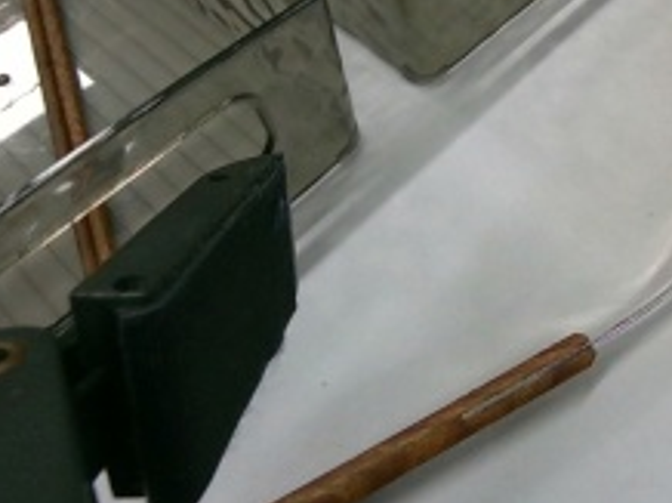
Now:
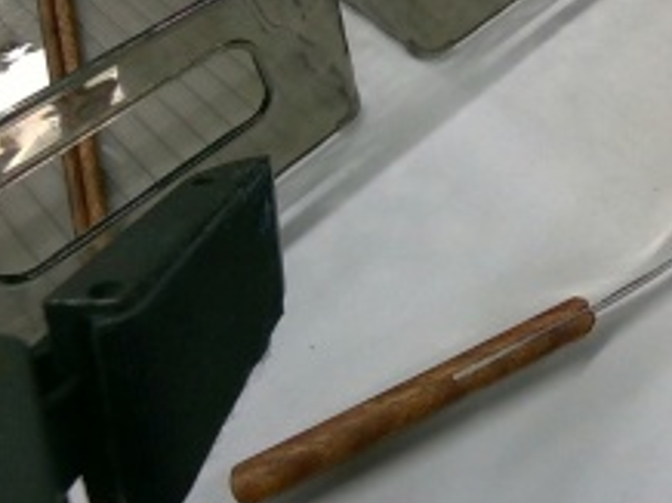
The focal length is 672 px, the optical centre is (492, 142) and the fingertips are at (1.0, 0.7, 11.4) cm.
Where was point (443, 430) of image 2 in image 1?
[452, 466]
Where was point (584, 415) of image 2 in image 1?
[586, 445]
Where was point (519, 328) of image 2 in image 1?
[524, 366]
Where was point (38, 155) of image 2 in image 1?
[56, 222]
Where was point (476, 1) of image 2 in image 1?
[470, 25]
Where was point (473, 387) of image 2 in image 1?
[481, 425]
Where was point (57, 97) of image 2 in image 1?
[74, 169]
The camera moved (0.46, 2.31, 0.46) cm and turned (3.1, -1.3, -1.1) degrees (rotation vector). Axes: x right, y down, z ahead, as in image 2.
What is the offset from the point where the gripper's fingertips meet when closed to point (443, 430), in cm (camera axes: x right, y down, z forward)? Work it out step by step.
In image 1: (452, 466)
Lens distortion: small
With the camera's turn undone = (452, 466) rotated by (-3.1, 1.3, 1.1) degrees = (460, 511)
Parallax in y = 511 - 430 = 81 px
Pixels from centre = 511 - 142 = 369 px
Depth = (focal length · move down - pixels from centre · move ahead) / parallax = (672 · 2.31 - 369 · 0.46) / 81 = (1552.32 - 169.74) / 81 = 1382.58 / 81 = 17.1 cm
Right of the camera = (x - centre x) · depth / focal length = (443 - 492) · 17.1 / 672 = -1.2 cm
Down from the camera = (y - centre y) · depth / focal length = (430 - 142) · 17.1 / 672 = 7.3 cm
From the fingertips = (right, down, depth) - fingertips = (-1.2, 7.3, 17.1) - (1.0, 0.7, 11.4) = (-2.2, 6.6, 5.7) cm
If I closed now, would that point be between the fingertips? no
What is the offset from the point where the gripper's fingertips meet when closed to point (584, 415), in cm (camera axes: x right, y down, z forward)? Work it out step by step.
In image 1: (586, 445)
Lens distortion: small
With the camera's turn undone = (586, 445) rotated by (-3.1, 1.3, 1.1) degrees = (598, 493)
Parallax in y = 493 - 415 = 78 px
Pixels from centre = 493 - 142 = 351 px
Depth = (focal length · move down - pixels from centre · move ahead) / parallax = (672 · 2.31 - 351 · 0.46) / 78 = (1552.32 - 161.46) / 78 = 1390.86 / 78 = 17.8 cm
Right of the camera = (x - centre x) · depth / focal length = (584 - 492) · 17.8 / 672 = 2.4 cm
Down from the camera = (y - centre y) · depth / focal length = (415 - 142) · 17.8 / 672 = 7.2 cm
From the fingertips = (right, down, depth) - fingertips = (2.4, 7.2, 17.8) - (1.0, 0.7, 11.4) = (1.4, 6.5, 6.4) cm
If I closed now, would that point be between the fingertips? no
